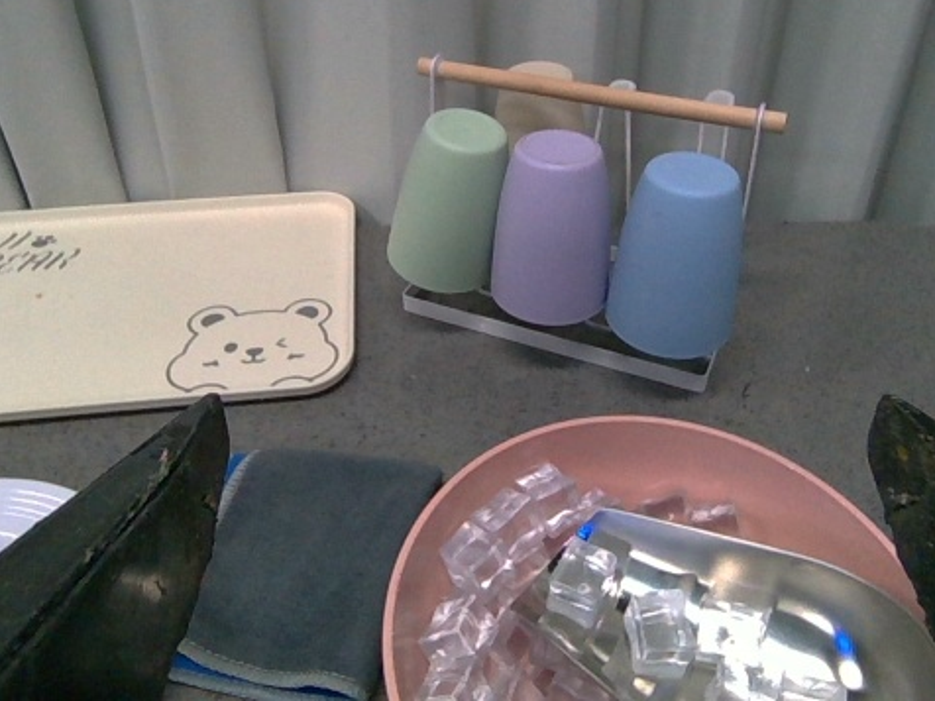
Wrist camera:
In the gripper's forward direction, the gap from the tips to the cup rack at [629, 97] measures 40 centimeters.
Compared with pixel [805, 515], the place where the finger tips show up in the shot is higher.
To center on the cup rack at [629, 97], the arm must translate right.
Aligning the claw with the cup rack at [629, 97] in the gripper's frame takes 9 centimeters to the right and 10 centimeters down.
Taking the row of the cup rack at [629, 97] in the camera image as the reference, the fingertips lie below it.
